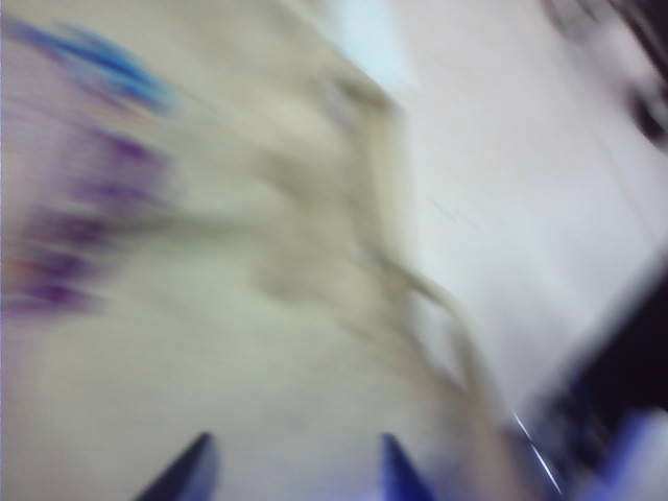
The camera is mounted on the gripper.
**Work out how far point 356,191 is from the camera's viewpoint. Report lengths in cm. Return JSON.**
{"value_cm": 28.5}

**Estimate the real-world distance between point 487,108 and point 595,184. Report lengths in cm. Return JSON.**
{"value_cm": 13.6}

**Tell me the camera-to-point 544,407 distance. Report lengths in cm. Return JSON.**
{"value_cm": 32.0}

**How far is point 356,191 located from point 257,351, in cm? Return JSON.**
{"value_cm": 11.8}

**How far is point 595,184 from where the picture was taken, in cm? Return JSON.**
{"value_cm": 43.2}

